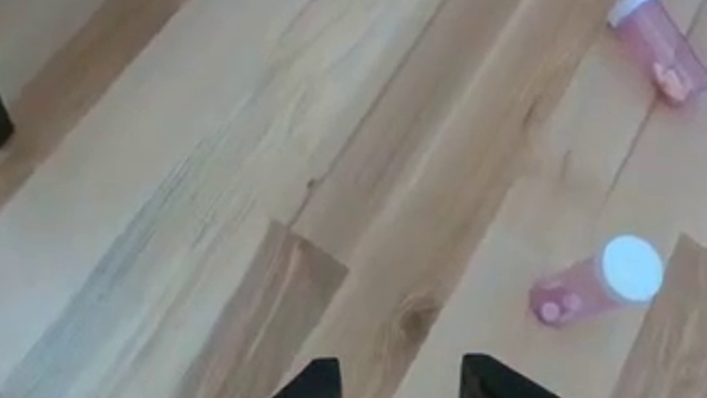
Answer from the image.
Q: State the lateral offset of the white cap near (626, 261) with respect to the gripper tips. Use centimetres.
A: 10.0 centimetres to the right.
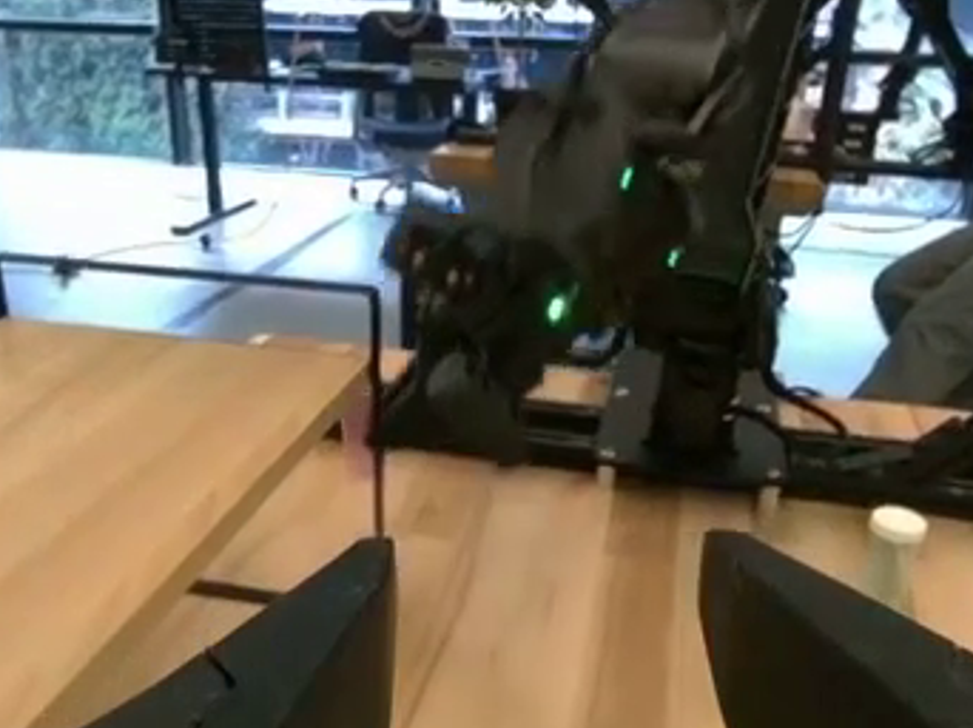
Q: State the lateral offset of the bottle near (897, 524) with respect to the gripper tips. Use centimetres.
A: 21.5 centimetres to the right.
